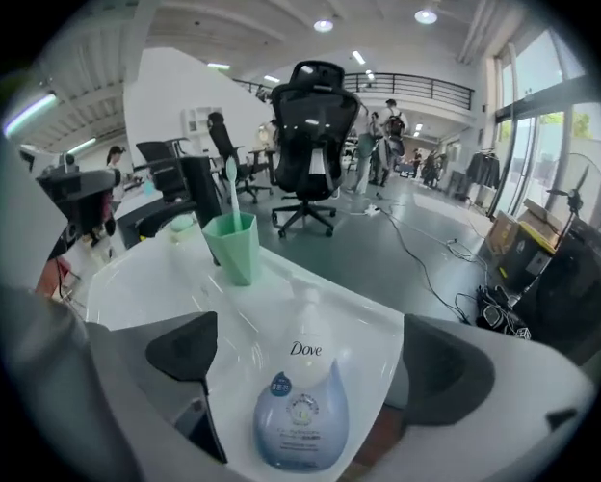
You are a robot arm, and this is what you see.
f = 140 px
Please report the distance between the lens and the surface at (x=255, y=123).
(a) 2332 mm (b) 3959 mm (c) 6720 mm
(b)

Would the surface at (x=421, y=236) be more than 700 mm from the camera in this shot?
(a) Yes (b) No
(a)

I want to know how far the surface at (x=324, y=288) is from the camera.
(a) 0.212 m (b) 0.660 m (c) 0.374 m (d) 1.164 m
(a)

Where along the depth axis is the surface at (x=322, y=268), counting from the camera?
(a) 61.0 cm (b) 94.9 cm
(b)

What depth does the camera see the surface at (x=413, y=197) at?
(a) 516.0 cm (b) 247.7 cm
(b)

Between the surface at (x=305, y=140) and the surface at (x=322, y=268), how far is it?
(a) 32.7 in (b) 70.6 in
(a)

